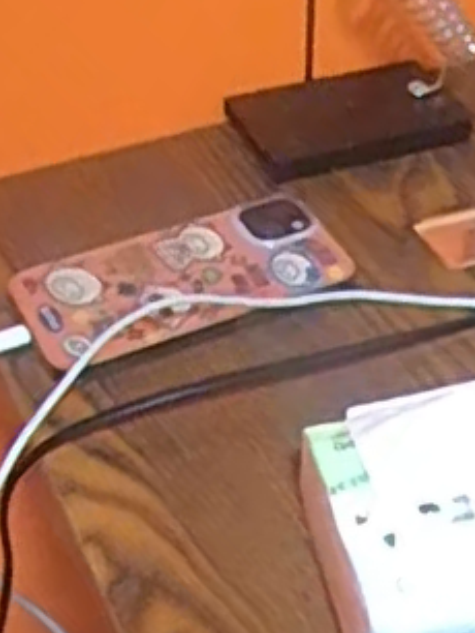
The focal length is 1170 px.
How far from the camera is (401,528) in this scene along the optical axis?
0.371 meters

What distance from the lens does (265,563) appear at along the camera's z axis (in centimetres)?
41.0

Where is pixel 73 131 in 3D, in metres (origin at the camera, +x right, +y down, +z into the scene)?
(-0.092, -0.104, 0.664)

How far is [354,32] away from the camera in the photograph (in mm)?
605

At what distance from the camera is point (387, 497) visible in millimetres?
380

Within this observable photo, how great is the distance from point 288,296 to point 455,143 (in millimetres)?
149

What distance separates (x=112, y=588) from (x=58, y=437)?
0.072 meters

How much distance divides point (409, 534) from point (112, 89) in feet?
1.255

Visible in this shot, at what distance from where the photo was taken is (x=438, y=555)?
365 millimetres

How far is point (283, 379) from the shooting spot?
477 millimetres

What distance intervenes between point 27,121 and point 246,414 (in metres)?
0.235

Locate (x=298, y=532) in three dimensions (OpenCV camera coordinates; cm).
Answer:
(2.2, 7.7, 41.8)

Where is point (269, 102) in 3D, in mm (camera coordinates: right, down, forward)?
(17, -111, 605)

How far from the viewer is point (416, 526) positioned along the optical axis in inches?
14.60

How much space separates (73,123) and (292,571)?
33.9 centimetres

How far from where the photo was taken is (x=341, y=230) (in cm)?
53.0

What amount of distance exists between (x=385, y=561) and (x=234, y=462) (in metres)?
0.099

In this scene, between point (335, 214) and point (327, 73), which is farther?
point (327, 73)

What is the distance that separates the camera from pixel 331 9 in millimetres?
593
